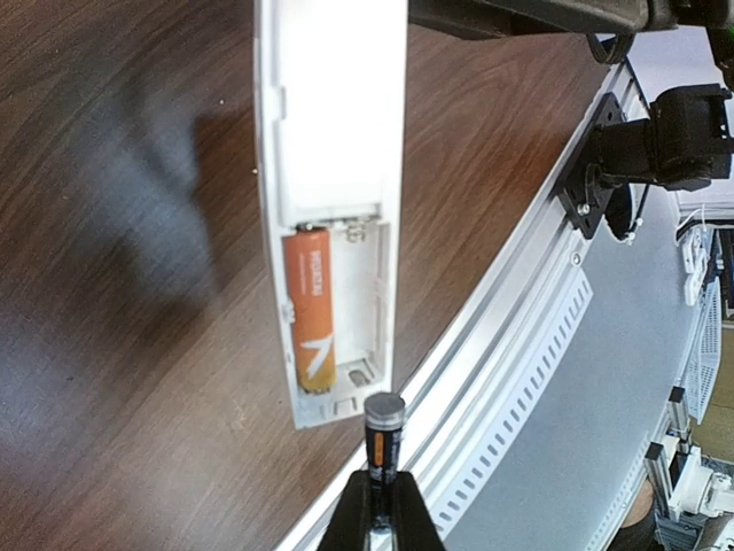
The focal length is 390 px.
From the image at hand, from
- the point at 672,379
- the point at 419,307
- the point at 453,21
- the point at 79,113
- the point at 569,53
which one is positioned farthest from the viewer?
the point at 672,379

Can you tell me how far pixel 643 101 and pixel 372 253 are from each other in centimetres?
59.2

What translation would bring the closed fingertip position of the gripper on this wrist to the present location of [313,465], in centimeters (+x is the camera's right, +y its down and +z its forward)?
(-3.9, 5.3, 11.8)

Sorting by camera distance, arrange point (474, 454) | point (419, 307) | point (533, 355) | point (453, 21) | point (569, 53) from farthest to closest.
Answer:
point (569, 53) → point (533, 355) → point (474, 454) → point (419, 307) → point (453, 21)

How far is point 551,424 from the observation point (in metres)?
0.324

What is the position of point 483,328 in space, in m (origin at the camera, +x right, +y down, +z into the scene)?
(0.077, 0.030, 0.272)

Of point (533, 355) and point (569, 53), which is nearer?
point (533, 355)

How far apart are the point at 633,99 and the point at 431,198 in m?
0.420

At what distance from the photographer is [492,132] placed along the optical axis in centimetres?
27.0

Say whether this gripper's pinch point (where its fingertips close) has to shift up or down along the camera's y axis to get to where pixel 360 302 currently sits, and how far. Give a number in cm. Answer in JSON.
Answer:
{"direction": "up", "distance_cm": 4.9}

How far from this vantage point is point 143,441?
0.163 meters

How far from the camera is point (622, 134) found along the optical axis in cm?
30.0

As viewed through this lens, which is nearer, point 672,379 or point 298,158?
point 298,158

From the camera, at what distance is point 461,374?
26.3 cm

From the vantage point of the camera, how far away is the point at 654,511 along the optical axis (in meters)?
0.569

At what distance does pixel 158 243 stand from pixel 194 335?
4.8cm

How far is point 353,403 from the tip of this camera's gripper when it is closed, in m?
0.025

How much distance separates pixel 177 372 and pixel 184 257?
0.057 meters

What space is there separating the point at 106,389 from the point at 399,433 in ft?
0.513

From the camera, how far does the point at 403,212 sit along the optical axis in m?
0.233

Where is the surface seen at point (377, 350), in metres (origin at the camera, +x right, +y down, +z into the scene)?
(0.000, 0.017, 0.102)

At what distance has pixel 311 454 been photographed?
21.0 cm

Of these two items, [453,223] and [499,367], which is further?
[499,367]

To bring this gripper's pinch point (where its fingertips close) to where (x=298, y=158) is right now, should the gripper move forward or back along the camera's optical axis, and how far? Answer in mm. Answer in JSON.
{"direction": "back", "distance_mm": 22}

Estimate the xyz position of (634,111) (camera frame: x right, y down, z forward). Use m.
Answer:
(0.356, -0.242, 0.416)

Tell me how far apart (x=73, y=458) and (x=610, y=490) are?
23.67 inches

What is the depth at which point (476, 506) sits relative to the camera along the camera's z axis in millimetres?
282
